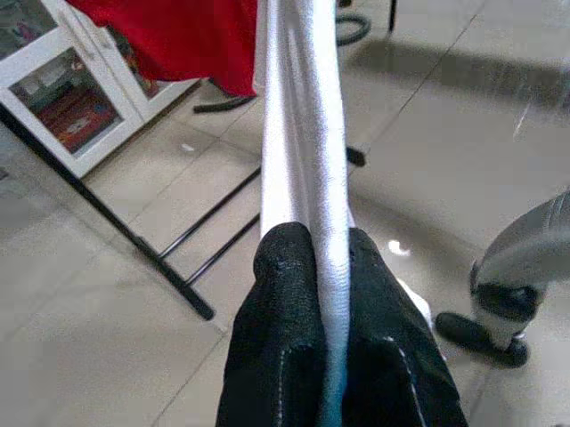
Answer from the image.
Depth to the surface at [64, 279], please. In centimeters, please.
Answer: Measured from the camera, the surface at [64, 279] is 105.8cm away.
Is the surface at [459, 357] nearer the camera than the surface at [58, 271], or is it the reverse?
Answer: Of the surface at [459, 357] and the surface at [58, 271], the shallower in depth is the surface at [459, 357].
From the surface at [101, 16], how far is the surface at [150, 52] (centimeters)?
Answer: Measured in 3D, the distance from the surface at [101, 16] to the surface at [150, 52] is 10.2cm.
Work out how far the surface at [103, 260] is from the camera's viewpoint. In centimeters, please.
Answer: The scene depth at the surface at [103, 260] is 107.9cm.
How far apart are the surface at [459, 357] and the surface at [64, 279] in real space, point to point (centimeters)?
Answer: Going straight from the surface at [459, 357] to the surface at [64, 279] covers 106.9cm.
